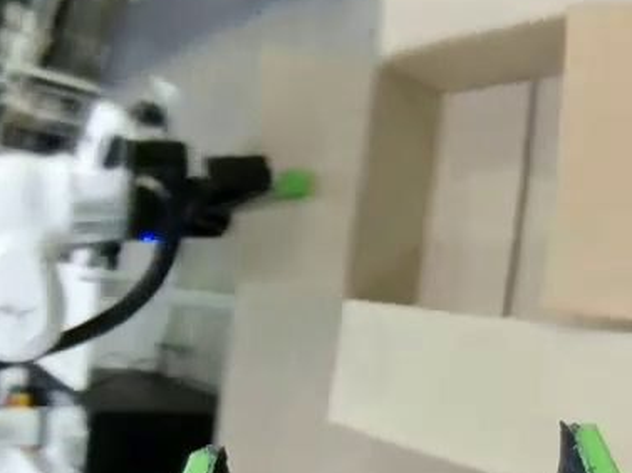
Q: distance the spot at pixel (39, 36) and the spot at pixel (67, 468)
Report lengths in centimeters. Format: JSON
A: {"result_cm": 390.0}
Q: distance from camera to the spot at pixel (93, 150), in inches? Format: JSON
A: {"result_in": 19.8}
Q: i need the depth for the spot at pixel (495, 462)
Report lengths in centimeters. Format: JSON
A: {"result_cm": 42.8}
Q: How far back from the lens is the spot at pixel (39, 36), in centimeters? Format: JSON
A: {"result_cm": 440.7}
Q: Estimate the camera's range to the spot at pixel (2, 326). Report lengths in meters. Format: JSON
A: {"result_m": 0.476}
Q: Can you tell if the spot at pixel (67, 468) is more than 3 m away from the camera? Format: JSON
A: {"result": false}
